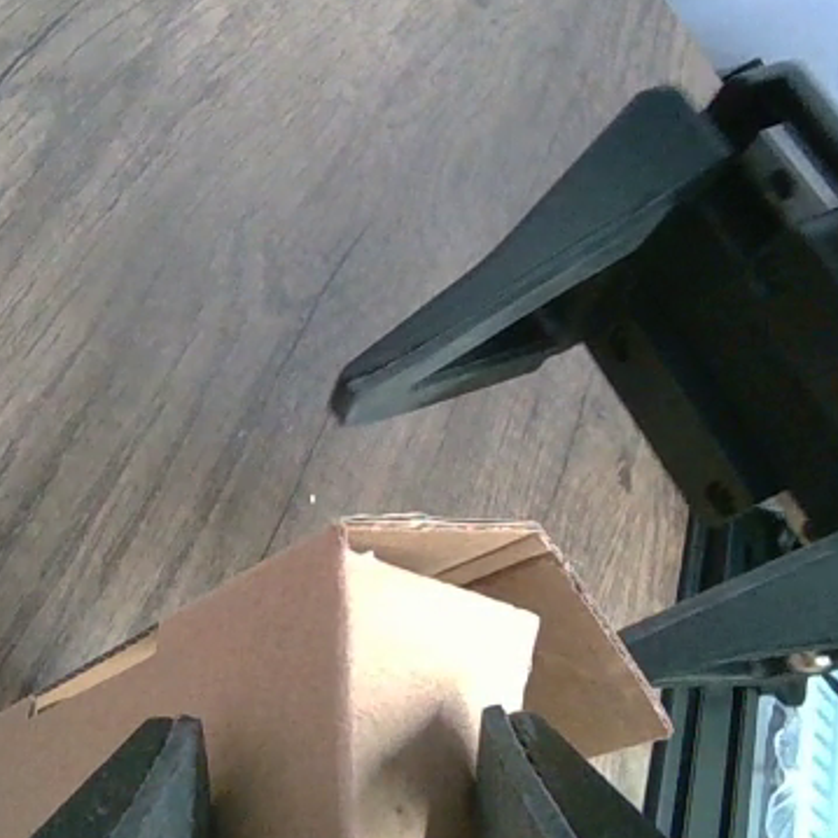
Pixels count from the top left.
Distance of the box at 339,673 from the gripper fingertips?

0.017 meters

